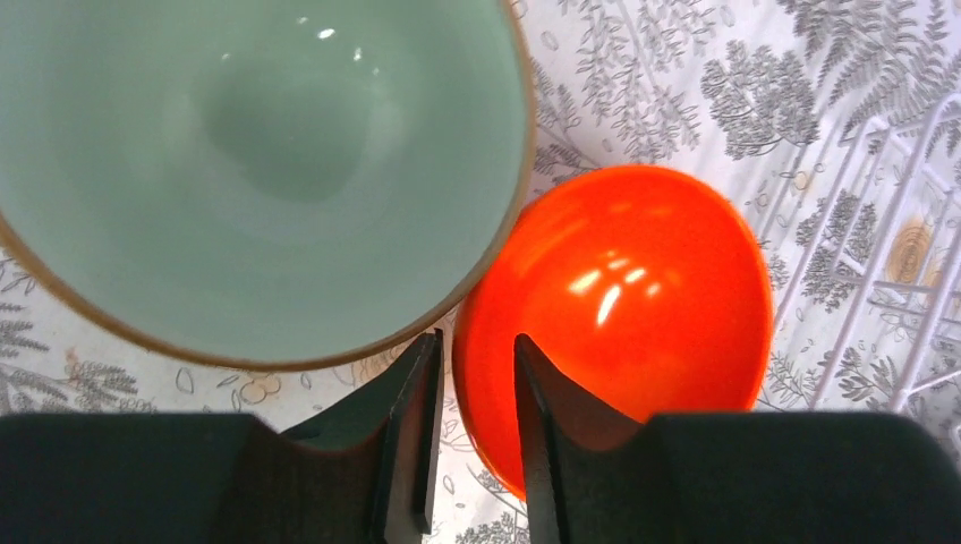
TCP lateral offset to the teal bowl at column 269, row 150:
Left by 70 mm
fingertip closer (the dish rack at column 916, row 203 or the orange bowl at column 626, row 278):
The orange bowl
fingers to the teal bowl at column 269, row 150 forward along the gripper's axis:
55 mm
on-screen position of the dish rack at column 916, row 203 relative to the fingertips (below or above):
Above
